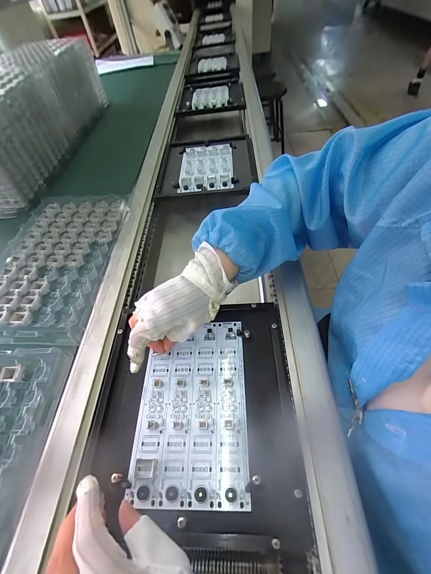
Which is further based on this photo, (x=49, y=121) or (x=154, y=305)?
(x=49, y=121)

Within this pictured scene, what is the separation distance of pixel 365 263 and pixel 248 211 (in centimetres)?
14.4

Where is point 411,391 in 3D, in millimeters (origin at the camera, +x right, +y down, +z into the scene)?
(175, 93, 231)

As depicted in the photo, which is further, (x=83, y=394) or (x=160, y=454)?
(x=83, y=394)

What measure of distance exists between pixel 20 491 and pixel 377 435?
0.372m

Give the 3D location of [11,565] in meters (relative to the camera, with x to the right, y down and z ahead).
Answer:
(-0.189, 0.258, 0.240)

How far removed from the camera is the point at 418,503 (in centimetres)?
21.1

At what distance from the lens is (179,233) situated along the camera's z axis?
675 mm

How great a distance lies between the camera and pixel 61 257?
46.2 centimetres

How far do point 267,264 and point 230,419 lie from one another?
194 millimetres

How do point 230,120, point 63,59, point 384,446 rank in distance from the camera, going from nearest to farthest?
point 384,446
point 63,59
point 230,120

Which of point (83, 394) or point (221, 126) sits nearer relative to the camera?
point (83, 394)

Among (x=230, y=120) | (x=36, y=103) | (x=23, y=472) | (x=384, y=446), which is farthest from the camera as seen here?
(x=230, y=120)

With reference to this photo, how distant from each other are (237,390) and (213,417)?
4.1 centimetres

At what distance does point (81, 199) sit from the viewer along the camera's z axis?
556 millimetres

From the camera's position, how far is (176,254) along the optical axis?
64.8cm

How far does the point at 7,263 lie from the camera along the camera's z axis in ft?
1.507

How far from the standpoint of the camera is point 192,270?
1.040 feet

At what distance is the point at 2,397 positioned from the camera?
32.3 centimetres

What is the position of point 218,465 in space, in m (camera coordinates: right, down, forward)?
(0.003, 0.192, 0.278)

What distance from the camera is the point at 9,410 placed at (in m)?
0.313

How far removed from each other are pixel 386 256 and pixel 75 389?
39.7 centimetres

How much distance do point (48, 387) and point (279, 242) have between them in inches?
13.49
